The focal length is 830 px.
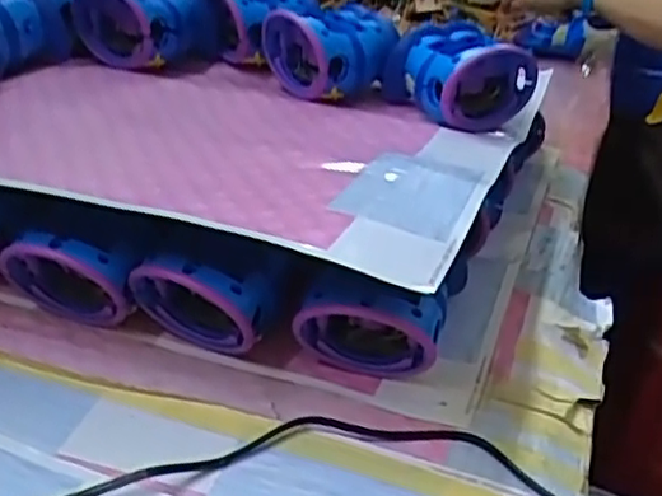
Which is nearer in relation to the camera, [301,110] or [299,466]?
[299,466]

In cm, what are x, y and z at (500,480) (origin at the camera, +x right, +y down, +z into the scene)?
(8.6, 11.8, 42.0)

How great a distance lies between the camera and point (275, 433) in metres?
0.434

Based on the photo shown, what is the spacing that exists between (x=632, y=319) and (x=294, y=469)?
31.57 inches

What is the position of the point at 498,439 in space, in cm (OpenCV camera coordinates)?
(9.0, 10.3, 44.6)

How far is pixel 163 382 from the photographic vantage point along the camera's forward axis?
46.9 centimetres

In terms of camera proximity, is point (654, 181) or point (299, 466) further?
point (654, 181)

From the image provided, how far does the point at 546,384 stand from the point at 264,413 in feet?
0.559

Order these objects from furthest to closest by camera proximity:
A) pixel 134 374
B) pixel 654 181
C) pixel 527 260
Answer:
pixel 654 181, pixel 527 260, pixel 134 374

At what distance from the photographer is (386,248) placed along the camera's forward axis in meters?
0.418

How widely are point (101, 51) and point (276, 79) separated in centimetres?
14.2

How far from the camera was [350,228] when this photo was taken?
1.428 feet

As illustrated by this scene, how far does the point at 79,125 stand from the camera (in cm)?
54.3

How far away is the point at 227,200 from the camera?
45.7cm

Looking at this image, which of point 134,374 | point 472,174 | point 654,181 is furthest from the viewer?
point 654,181

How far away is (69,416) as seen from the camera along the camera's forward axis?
0.440 m

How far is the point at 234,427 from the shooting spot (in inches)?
17.30

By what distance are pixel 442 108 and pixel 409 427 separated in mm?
244

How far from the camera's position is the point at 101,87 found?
613 mm

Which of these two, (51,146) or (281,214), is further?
(51,146)

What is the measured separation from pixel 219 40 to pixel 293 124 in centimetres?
16.3

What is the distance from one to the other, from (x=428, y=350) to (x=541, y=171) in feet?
1.112

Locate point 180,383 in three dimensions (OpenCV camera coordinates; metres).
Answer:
(-0.084, 0.076, 0.469)
